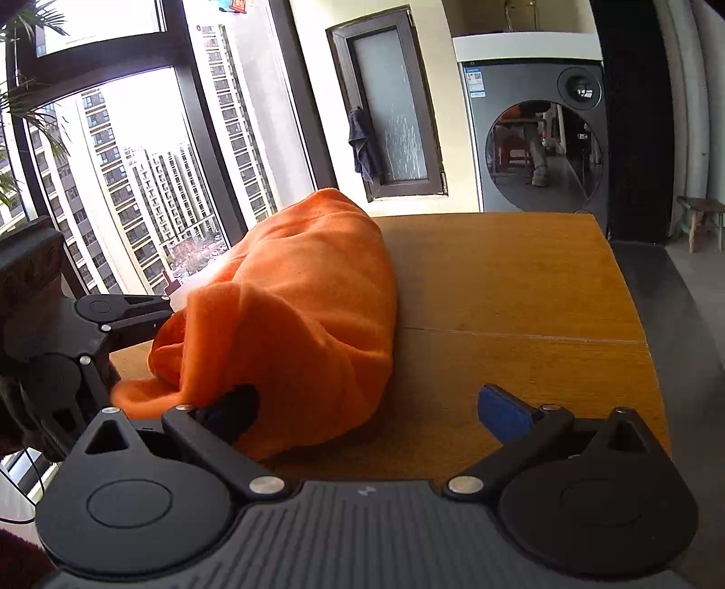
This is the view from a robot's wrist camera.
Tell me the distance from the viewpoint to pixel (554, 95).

104.0 centimetres

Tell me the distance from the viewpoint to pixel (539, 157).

123.8 centimetres

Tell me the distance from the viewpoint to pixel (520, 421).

10.0 centimetres

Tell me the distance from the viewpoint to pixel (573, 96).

100.2 centimetres

